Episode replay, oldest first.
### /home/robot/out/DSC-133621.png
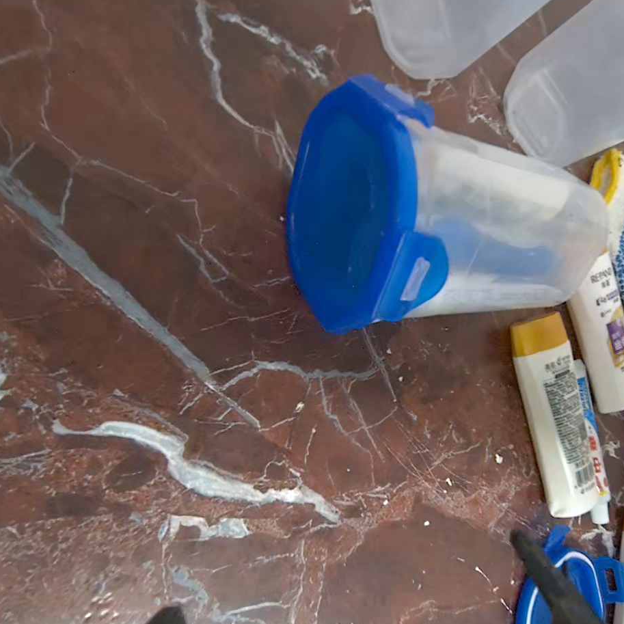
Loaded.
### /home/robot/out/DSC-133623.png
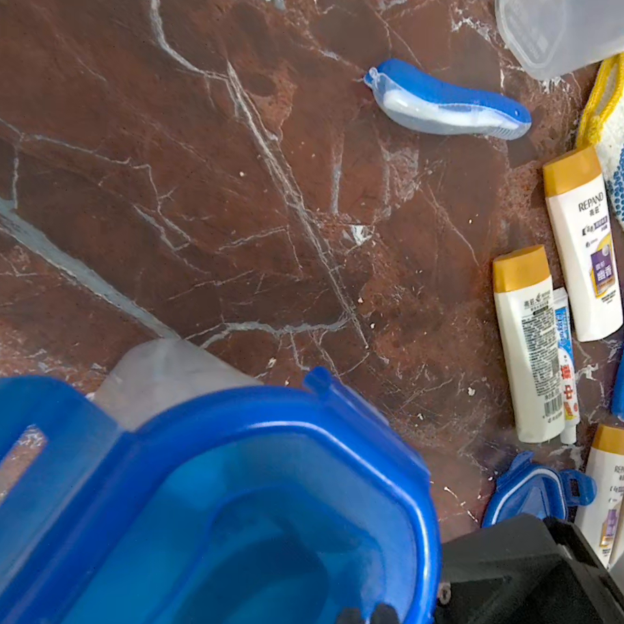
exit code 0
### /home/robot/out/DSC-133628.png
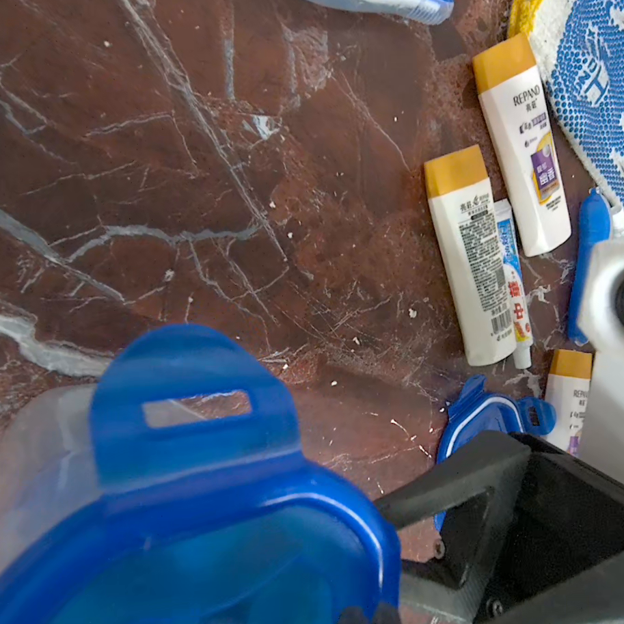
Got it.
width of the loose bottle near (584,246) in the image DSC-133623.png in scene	37 mm
